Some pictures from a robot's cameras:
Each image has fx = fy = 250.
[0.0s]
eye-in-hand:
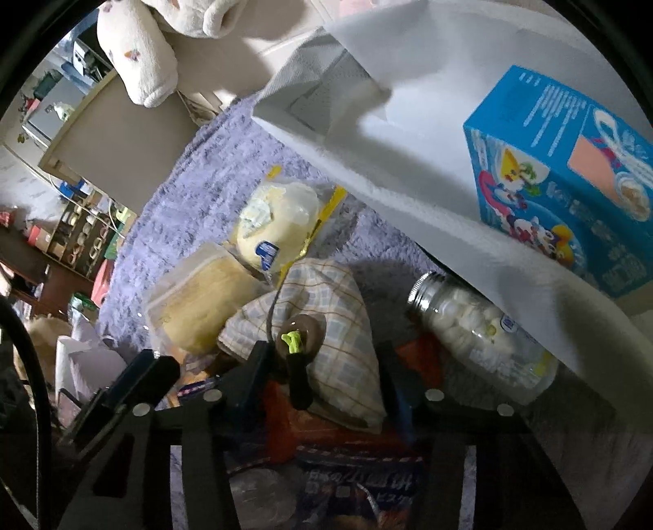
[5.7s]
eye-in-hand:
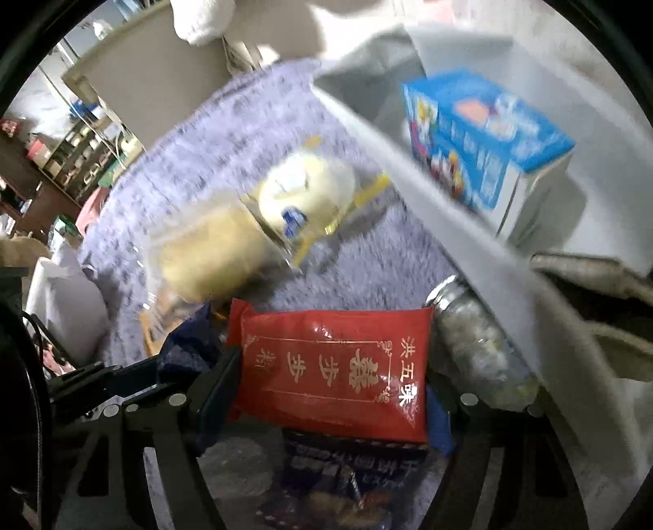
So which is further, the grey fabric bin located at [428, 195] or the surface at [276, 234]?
surface at [276, 234]

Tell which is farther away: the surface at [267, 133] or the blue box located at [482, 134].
surface at [267, 133]

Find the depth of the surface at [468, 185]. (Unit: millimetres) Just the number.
121

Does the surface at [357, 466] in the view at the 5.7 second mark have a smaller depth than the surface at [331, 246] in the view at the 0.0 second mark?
Yes.

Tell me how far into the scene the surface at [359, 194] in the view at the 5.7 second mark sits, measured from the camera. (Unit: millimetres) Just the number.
166

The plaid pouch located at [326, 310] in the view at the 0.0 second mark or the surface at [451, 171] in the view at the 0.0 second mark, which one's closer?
plaid pouch located at [326, 310] in the view at the 0.0 second mark

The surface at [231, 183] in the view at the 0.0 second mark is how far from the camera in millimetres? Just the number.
293

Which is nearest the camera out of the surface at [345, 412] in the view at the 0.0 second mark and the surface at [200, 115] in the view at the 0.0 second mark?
surface at [345, 412] in the view at the 0.0 second mark

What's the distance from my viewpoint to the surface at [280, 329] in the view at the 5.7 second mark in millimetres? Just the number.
107

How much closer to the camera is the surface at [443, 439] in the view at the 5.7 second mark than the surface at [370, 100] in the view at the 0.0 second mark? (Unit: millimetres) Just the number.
132

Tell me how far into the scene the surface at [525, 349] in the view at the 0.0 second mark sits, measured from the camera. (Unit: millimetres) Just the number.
83

